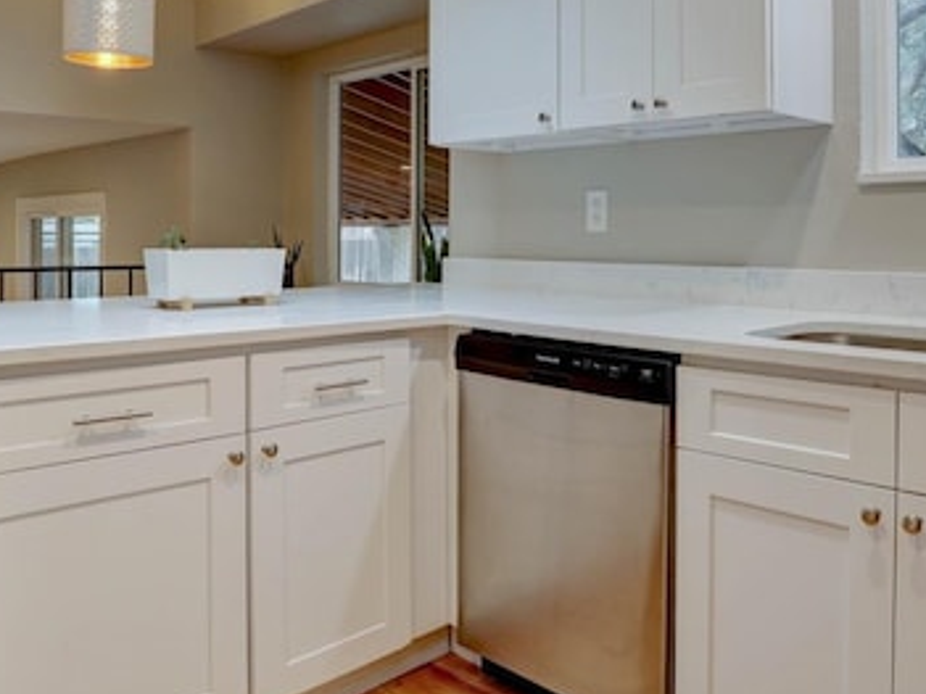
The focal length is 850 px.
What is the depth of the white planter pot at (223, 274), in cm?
201.8
